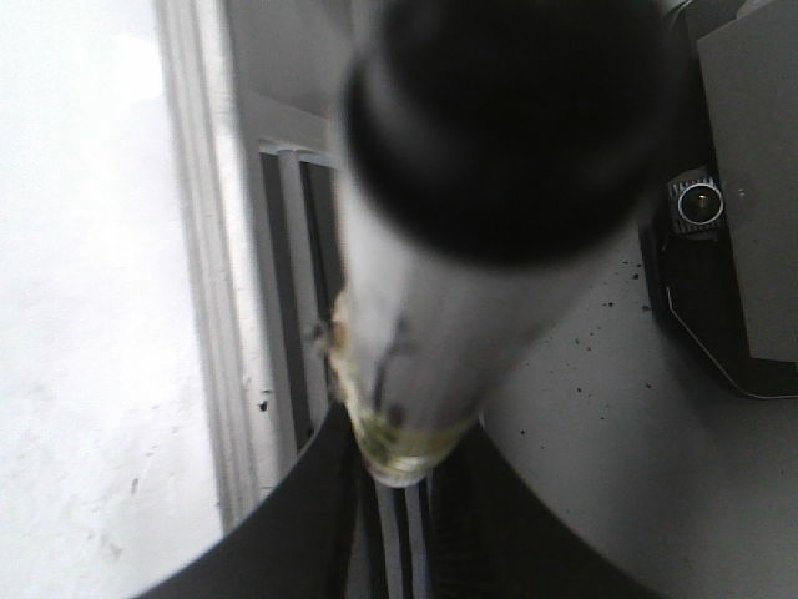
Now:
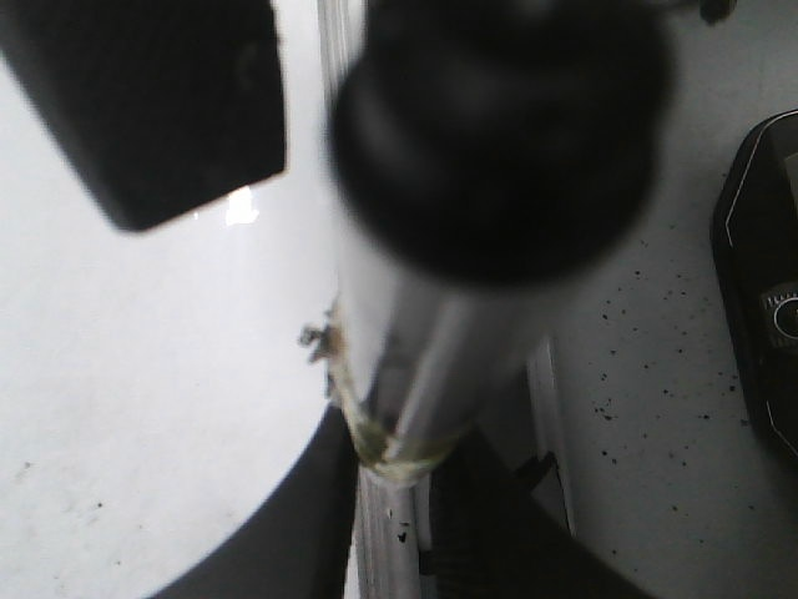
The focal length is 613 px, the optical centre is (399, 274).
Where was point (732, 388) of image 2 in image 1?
[636, 276]
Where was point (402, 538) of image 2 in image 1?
[263, 407]
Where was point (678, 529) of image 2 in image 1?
[582, 409]
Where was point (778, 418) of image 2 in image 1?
[677, 301]
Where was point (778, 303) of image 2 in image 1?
[683, 190]
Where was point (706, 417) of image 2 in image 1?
[610, 304]
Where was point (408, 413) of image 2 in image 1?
moved
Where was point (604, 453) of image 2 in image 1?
hidden
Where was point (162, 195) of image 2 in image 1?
moved
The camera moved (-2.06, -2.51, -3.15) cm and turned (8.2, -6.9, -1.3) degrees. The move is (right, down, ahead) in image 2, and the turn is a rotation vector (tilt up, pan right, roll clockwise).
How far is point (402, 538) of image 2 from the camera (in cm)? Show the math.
Same point in image 1: (263, 407)
Lens distortion: small
Without the rotation = (263, 407) rotated by (-8.2, 6.9, 1.3) degrees = (331, 496)
Disparity in x = 331 - 402 = -71 px
Pixels from centre = 331 - 399 = -68 px
Depth = (focal length * move right - pixels from centre * move ahead) / disparity = (613 * (-2.06) - (-68) * (-3.15)) / (-71) = (-1262.78 - 214.2) / (-71) = -1476.98 / (-71) = 20.8 cm
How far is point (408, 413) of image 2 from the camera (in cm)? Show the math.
Same point in image 1: it moved, so can't triangulate
Depth by eye: about 6.4 cm
